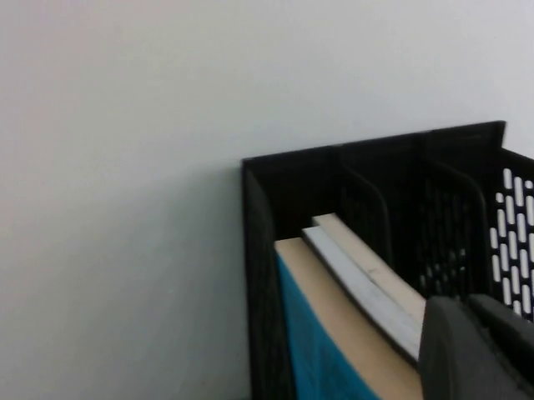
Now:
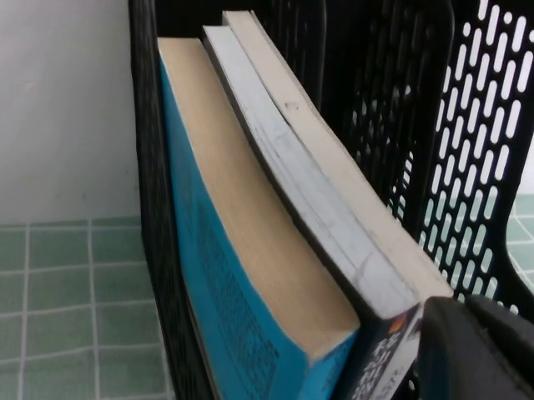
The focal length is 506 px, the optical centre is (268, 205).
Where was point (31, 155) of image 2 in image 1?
[164, 349]
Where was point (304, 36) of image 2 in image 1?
[371, 224]
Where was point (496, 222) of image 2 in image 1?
out of view
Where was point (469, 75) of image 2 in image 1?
[511, 232]
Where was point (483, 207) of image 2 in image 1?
out of view
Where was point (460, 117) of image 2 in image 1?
[513, 267]
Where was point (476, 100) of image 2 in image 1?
[522, 251]
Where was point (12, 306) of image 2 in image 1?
out of view
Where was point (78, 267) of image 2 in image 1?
out of view
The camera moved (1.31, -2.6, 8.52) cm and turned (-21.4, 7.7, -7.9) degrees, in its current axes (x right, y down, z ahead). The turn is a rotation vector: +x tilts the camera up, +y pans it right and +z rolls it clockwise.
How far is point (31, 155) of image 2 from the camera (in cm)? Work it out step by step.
Same point in image 1: (164, 349)
Lens distortion: small
With the camera's turn undone = (164, 349) rotated by (21.4, -7.7, 7.9) degrees = (88, 138)
Shift in x = 88 - 31 = 57 px
Pixels from centre = 88 - 268 = -180 px
Depth = (focal length * move right - pixels from centre * move ahead) / shift = (506 * 1.31 - (-180) * 8.52) / 57 = (662.86 - (-1533.6)) / 57 = 2196.46 / 57 = 38.5 cm
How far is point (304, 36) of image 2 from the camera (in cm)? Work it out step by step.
Same point in image 1: (371, 224)
Lens distortion: small
With the camera's turn undone = (371, 224) rotated by (21.4, -7.7, 7.9) degrees = (314, 40)
Shift in x = 314 - 304 = 10 px
Pixels from centre = 314 - 268 = 46 px
Depth = (focal length * move right - pixels from centre * move ahead) / shift = (506 * 1.31 - 46 * 8.52) / 10 = (662.86 - 391.92) / 10 = 270.94 / 10 = 27.1 cm
